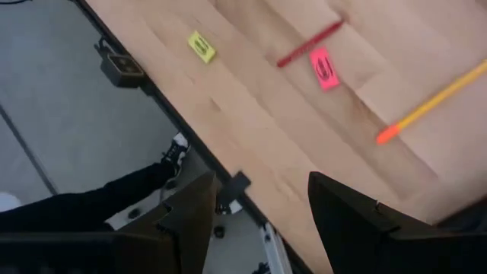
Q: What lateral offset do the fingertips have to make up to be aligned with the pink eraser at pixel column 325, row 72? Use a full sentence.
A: I need to move sideways to line up with the pink eraser at pixel column 325, row 72, and the move is 8.7 centimetres to the right.
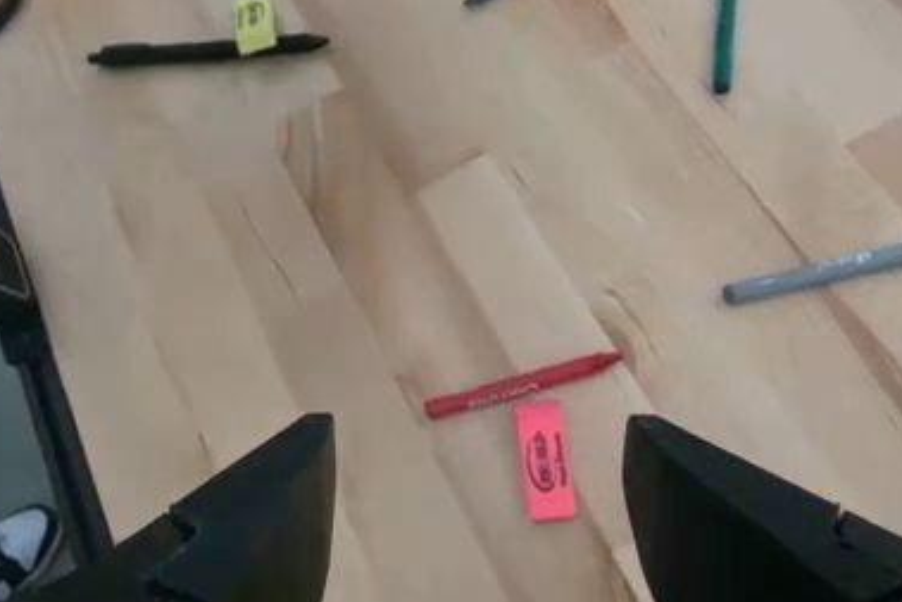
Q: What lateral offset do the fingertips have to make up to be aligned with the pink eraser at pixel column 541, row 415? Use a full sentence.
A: I need to move sideways to line up with the pink eraser at pixel column 541, row 415, and the move is 4.3 centimetres to the right.
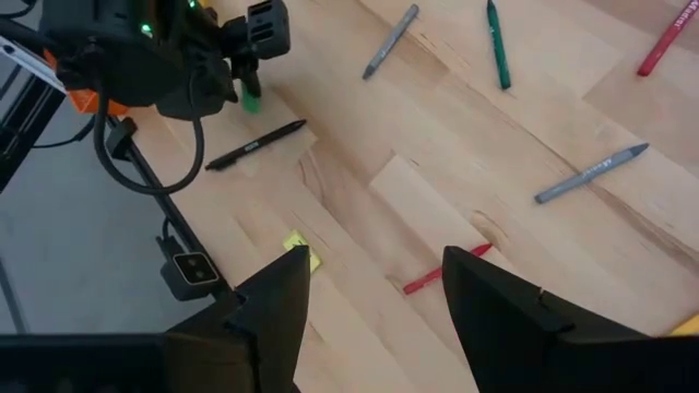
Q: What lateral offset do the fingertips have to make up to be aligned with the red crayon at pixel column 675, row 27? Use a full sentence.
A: I need to move sideways to line up with the red crayon at pixel column 675, row 27, and the move is 24.4 centimetres to the right.
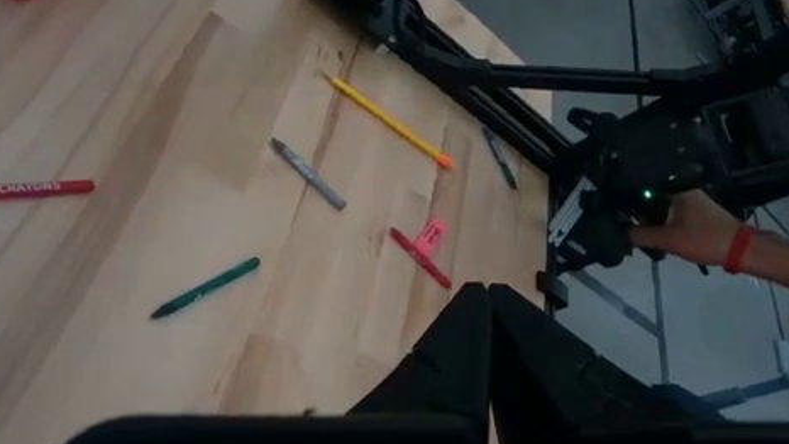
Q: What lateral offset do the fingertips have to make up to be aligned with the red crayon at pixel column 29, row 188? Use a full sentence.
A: I need to move sideways to line up with the red crayon at pixel column 29, row 188, and the move is 27.2 centimetres to the left.
